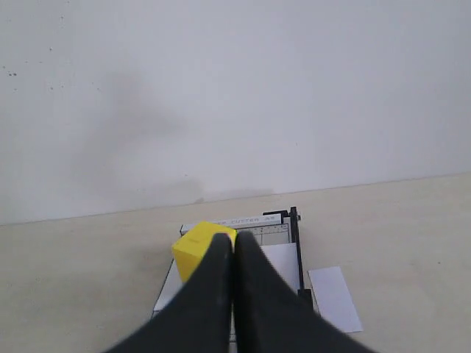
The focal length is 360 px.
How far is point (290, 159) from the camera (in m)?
0.672
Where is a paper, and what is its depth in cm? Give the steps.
Pixel: (333, 296)
Edges: (318, 307), (350, 295)
Size in the image = √((350 − 318)² + (307 − 295)²) = 34 px
Real size ≈ 4.3 cm
Depth = focal length × real size ÷ size in the image = 360 × 4.3 ÷ 34 = 45.5 cm
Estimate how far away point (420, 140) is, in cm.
63.0
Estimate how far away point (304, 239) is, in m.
0.567
